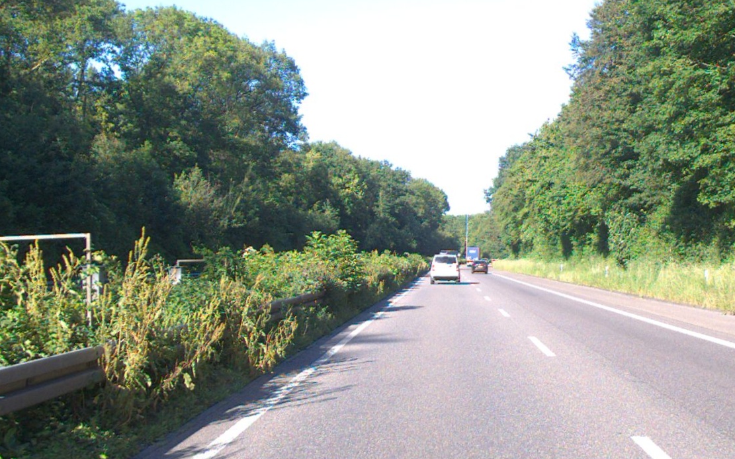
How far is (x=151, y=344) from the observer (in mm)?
9899

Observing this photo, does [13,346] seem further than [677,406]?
No

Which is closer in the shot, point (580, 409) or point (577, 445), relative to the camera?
point (577, 445)

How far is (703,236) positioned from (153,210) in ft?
123

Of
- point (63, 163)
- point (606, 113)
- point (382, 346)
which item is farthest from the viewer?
point (606, 113)

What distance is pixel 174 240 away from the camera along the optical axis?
246 ft

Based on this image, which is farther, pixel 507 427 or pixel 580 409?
pixel 580 409

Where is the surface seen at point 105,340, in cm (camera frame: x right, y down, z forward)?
(-219, 89, 922)

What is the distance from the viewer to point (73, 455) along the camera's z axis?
24.9 ft

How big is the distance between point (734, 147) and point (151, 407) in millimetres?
34883

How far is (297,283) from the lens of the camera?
77.7 feet

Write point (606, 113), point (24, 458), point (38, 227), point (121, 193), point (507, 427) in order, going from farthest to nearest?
point (121, 193) → point (606, 113) → point (38, 227) → point (507, 427) → point (24, 458)

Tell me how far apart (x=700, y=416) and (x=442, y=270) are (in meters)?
53.8

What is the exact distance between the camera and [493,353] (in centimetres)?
1812

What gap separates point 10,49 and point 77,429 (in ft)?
251

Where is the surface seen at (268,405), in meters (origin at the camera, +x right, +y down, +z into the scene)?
(-1.04, 1.79, 11.49)

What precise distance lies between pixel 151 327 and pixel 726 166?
36389 millimetres

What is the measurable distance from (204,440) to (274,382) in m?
4.47

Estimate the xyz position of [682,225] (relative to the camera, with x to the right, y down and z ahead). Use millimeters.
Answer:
(15365, -176, 51000)

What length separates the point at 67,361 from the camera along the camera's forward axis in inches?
340

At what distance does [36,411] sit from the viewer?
7715 mm

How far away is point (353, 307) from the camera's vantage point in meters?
31.1

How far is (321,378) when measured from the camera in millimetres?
14208
